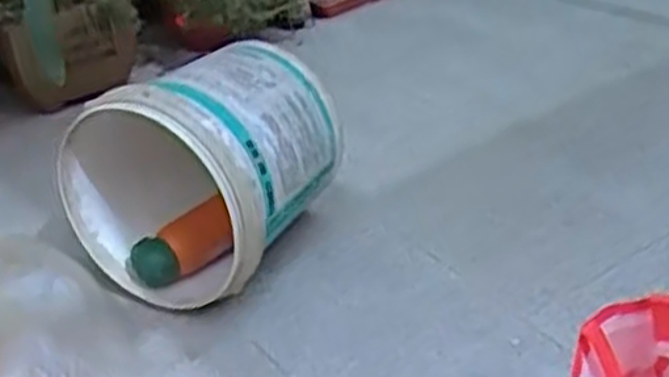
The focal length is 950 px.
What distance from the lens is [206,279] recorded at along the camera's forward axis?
54.87 inches

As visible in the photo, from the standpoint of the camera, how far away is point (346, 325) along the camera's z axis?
1.304 m

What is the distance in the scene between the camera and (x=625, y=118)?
163.7 centimetres

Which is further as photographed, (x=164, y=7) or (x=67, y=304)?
(x=164, y=7)

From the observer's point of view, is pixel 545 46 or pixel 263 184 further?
pixel 545 46

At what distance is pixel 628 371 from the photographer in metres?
0.981

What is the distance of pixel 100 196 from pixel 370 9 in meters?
1.039

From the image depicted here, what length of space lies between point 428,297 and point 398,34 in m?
0.819

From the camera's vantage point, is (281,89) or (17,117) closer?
(281,89)

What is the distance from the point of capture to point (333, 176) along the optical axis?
1.565 metres

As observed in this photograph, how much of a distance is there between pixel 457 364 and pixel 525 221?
31.5 centimetres

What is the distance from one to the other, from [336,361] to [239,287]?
17.7cm

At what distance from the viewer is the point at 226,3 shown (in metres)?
1.939

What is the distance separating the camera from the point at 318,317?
1318mm

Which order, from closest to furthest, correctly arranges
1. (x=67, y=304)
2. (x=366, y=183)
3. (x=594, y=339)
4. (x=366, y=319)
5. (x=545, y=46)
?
1. (x=594, y=339)
2. (x=67, y=304)
3. (x=366, y=319)
4. (x=366, y=183)
5. (x=545, y=46)

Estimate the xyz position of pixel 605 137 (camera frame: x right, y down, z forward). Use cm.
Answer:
(45.2, -8.6, 158.8)

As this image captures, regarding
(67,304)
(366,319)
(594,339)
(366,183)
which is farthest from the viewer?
(366,183)

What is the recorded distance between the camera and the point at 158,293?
4.535 ft

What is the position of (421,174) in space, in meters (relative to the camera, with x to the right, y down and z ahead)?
(0.144, -0.024, 1.570)

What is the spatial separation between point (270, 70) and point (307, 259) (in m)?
0.291

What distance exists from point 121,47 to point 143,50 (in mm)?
89

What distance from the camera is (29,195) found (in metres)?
1.552

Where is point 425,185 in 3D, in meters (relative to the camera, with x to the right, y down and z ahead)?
(0.149, -0.004, 1.552)
